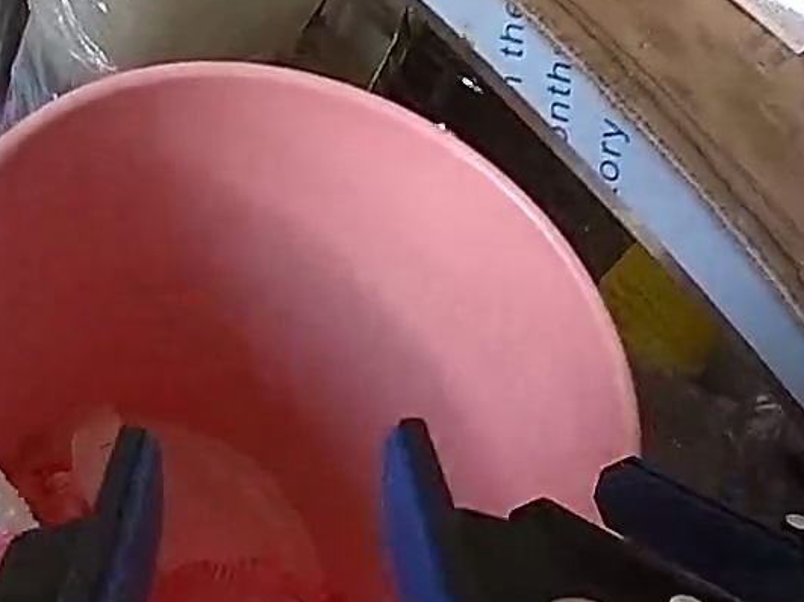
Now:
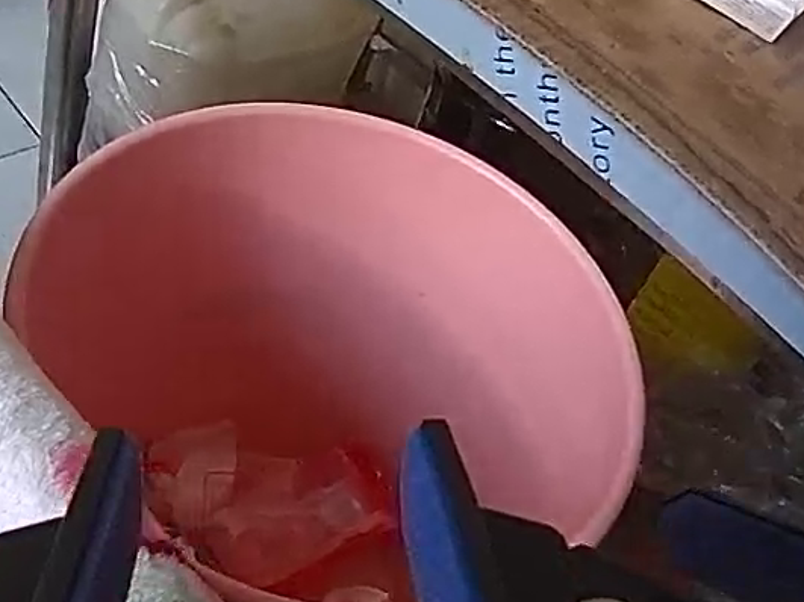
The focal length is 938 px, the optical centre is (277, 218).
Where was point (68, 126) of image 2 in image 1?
[4, 40]
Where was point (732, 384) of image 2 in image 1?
[687, 388]
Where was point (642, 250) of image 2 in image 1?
[612, 241]
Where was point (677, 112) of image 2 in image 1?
[708, 130]
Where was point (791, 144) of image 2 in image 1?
out of view
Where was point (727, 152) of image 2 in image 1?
[759, 183]
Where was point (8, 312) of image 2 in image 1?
out of view
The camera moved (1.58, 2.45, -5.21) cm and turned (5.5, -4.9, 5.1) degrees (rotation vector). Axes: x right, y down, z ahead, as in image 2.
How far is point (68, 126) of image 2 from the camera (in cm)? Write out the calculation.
Same point in image 1: (4, 40)
Lens distortion: too large to triangulate
Depth by eye: about 74.4 cm
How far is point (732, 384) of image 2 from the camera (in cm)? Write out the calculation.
Same point in image 1: (687, 388)
Lens distortion: too large to triangulate
Depth by eye: about 61.9 cm
